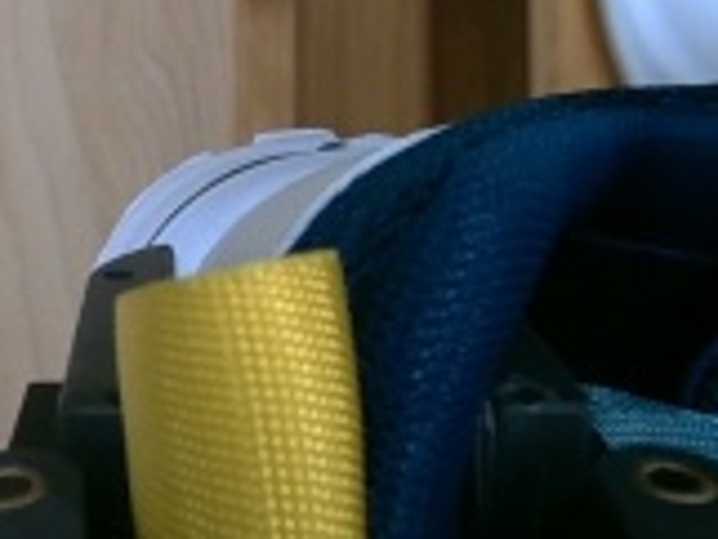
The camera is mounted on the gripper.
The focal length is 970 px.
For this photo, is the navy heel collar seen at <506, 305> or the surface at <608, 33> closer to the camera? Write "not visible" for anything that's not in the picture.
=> The navy heel collar seen at <506, 305>.
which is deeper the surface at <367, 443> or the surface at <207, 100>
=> The surface at <207, 100>.
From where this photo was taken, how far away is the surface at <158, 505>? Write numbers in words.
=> Seven centimetres.
